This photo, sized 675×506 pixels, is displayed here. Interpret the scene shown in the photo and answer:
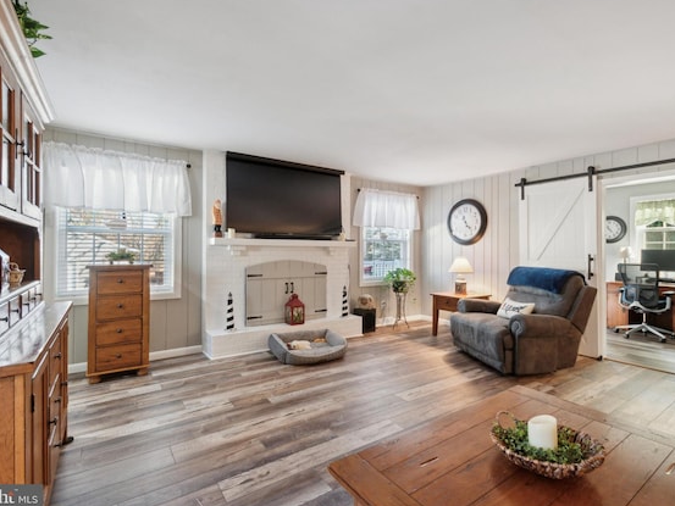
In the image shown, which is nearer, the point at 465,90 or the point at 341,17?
the point at 341,17

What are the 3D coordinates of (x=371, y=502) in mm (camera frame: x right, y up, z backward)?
(109, -788, -1104)

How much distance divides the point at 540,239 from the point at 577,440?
3.82 metres

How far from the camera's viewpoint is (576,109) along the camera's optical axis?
2.80m

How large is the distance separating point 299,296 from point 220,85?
2.90m

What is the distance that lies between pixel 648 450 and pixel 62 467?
9.60ft

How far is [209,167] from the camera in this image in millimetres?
4180

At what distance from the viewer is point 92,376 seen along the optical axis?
3.31 metres

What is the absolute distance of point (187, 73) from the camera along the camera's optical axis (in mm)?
2375

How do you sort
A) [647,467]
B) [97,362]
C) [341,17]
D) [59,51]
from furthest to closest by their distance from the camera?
[97,362]
[59,51]
[341,17]
[647,467]

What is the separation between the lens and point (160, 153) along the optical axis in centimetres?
405

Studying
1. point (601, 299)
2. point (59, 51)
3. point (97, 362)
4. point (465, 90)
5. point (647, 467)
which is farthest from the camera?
point (601, 299)

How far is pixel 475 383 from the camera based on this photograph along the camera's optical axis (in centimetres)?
329

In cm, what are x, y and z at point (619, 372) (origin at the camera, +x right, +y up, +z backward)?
(298, -126, -360)

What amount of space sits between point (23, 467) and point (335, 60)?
2366 millimetres

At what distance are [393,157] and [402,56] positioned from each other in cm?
230

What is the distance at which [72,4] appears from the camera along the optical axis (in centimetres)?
174

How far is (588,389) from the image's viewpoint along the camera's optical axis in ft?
10.4

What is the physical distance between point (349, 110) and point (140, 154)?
8.07ft

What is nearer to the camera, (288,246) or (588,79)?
(588,79)

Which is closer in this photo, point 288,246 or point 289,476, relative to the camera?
point 289,476

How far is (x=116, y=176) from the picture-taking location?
376 cm

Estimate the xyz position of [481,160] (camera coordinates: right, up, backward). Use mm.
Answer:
(1836, 1180, -4387)
